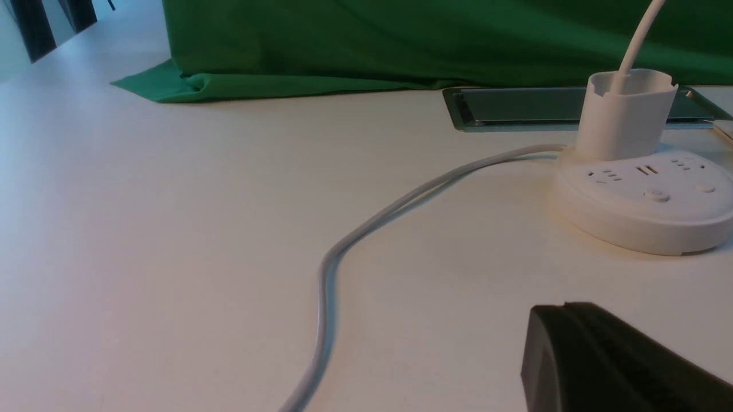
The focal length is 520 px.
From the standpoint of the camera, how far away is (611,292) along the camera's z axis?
0.322m

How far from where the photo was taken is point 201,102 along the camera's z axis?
580 mm

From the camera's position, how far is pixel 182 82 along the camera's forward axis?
0.614 m

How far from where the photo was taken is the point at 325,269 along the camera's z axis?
34.4cm

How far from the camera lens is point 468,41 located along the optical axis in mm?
572

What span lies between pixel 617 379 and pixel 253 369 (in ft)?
0.750

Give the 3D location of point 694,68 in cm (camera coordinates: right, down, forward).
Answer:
(37.1, -16.4, 59.1)

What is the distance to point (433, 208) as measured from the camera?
0.401 m

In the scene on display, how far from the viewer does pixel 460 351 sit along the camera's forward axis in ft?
0.943

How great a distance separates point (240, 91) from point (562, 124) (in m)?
0.343

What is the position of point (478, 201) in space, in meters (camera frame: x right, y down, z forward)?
(0.087, -0.009, 0.408)

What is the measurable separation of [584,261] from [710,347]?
0.284 feet

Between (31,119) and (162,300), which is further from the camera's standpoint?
(31,119)

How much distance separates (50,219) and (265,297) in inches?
7.92

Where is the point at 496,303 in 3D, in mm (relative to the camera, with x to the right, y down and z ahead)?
(78, 56, 317)

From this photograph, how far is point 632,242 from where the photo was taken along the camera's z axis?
1.136ft

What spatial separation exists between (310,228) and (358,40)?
27.8cm

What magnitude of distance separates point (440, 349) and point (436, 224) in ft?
0.386

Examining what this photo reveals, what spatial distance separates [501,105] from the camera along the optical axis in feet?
1.805

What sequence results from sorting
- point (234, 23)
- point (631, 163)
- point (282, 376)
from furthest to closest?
point (234, 23)
point (631, 163)
point (282, 376)

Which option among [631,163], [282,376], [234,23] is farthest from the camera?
[234,23]

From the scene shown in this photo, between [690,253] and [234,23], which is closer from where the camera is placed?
[690,253]
